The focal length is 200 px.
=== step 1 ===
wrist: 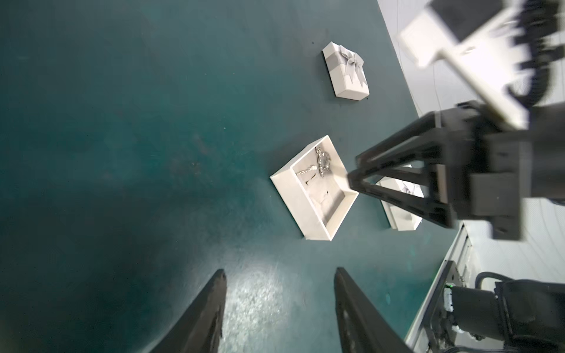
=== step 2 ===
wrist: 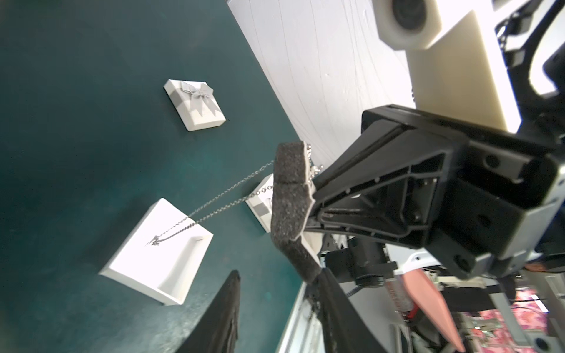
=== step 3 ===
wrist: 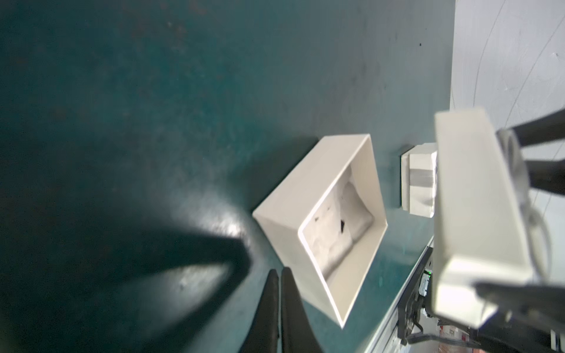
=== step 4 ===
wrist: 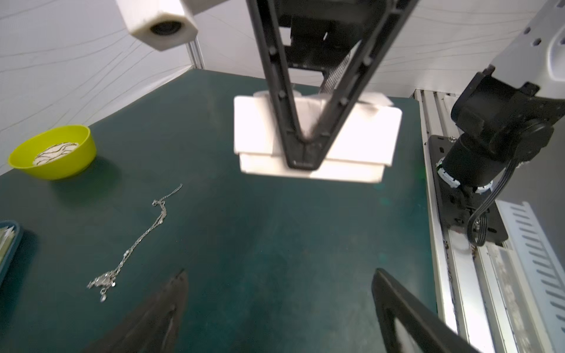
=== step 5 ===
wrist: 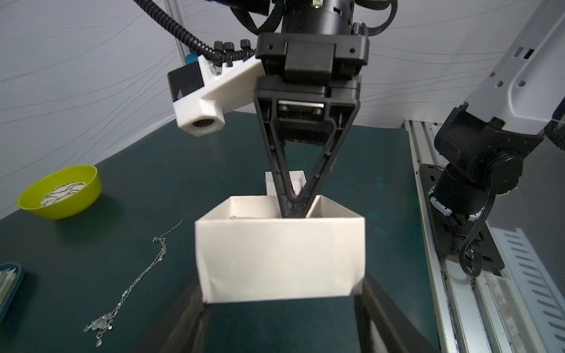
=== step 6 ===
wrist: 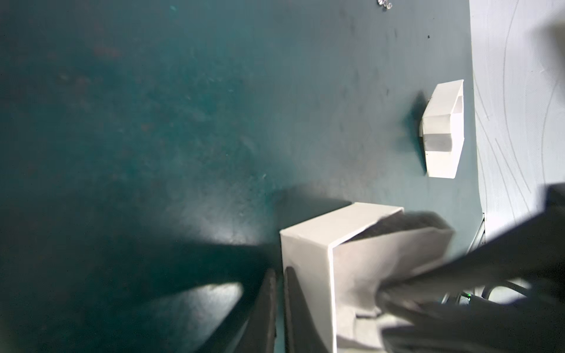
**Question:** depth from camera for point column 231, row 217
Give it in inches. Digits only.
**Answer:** 3.4

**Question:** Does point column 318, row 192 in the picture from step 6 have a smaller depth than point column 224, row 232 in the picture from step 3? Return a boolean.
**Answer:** false

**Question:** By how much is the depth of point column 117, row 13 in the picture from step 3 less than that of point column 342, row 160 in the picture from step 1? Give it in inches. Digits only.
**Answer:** 8.4

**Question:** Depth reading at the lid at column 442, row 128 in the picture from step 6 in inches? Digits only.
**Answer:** 7.8

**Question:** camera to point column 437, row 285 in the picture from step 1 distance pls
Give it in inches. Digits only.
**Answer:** 14.1

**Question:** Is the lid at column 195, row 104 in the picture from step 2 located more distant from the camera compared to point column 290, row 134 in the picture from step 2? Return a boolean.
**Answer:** false

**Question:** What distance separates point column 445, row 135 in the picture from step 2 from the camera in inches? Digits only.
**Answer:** 3.8

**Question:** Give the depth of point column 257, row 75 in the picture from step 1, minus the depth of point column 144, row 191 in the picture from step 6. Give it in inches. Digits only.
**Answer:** 5.8

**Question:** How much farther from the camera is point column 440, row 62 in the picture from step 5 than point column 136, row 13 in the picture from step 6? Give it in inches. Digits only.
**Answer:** 16.1

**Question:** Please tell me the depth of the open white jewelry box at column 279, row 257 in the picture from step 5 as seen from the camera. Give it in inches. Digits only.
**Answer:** 3.0

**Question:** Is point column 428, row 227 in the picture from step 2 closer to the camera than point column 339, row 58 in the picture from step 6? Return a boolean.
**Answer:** true

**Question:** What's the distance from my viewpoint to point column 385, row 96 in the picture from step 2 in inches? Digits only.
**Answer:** 22.3

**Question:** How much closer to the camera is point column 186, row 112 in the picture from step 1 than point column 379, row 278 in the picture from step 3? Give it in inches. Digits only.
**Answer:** 3.0

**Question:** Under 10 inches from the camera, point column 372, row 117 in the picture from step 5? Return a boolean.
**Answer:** false

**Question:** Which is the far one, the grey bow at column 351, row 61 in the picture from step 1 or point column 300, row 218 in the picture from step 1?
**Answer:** grey bow at column 351, row 61 in the picture from step 1

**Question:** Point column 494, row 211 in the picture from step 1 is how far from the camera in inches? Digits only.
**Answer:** 4.8

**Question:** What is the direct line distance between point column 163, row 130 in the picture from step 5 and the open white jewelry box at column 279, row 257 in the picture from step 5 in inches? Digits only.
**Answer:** 26.7

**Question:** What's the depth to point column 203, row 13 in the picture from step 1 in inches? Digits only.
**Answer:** 7.5

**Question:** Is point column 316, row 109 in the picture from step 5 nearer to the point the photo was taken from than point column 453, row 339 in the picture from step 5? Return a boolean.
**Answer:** true

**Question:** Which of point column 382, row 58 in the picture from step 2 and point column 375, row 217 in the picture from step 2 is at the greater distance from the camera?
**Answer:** point column 382, row 58 in the picture from step 2

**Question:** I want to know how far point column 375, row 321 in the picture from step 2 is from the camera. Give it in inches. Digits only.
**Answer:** 22.2

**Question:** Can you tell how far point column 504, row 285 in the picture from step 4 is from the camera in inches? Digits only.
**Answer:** 8.6

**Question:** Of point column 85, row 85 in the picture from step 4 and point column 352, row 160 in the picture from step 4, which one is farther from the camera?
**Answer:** point column 85, row 85 in the picture from step 4

